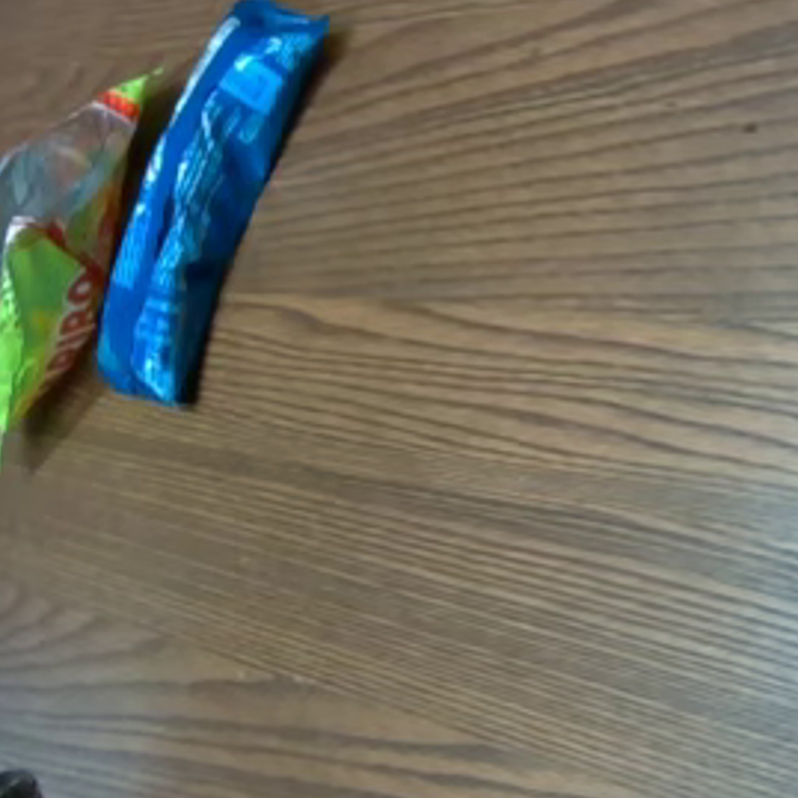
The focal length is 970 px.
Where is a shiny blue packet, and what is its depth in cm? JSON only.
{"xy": [212, 161], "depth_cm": 42.1}
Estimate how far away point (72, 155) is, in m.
0.445
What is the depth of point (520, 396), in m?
0.366
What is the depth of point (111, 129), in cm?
44.9
